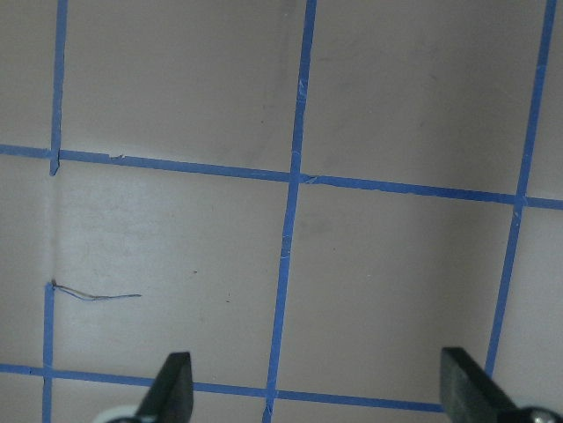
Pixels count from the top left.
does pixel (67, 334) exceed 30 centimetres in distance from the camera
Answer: Yep.
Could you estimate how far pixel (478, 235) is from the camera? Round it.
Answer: 43 centimetres.
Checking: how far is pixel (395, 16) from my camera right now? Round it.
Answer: 40 centimetres.
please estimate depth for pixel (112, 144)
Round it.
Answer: 42 centimetres.
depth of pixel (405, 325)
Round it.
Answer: 45 centimetres.
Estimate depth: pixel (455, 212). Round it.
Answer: 43 centimetres.
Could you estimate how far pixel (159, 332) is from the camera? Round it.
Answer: 45 centimetres.
